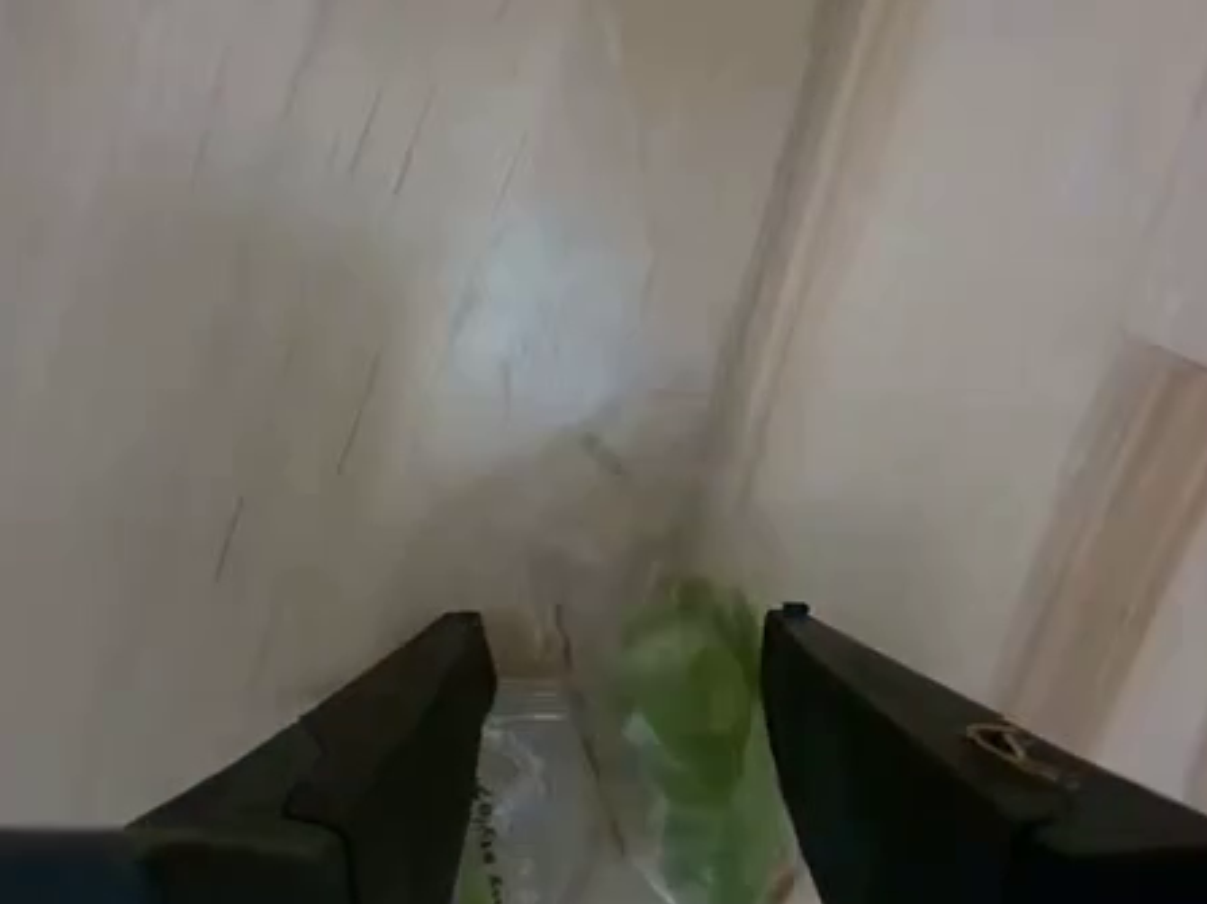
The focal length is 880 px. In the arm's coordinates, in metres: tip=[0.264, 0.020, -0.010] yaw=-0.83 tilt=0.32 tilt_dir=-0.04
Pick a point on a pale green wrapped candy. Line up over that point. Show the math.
Pale green wrapped candy: at (698, 729)
Going straight down, the gripper lands at: (617, 641)
Offset right in the picture ~ 0.010 m
Offset up in the picture ~ -0.012 m
Picture right, in the arm's axes = (cos(yaw), sin(yaw)) = (cos(-0.83), sin(-0.83)) = (0.675, -0.738)
Picture up, in the arm's axes = (-sin(yaw), cos(yaw)) = (0.738, 0.675)
Move = offset right * picture right + offset up * picture up = 0.010 * (0.675, -0.738) + (-0.012) * (0.738, 0.675) = (-0.002, -0.015) m
Goal = tip + move = (0.264, 0.020) + (-0.002, -0.015) = (0.262, 0.005) m
Distance to move = sqrt((-0.002)**2 + (-0.015)**2) = 0.015 m
Already lined up (within 0.02 m)? 0.015 < 0.02, so yes
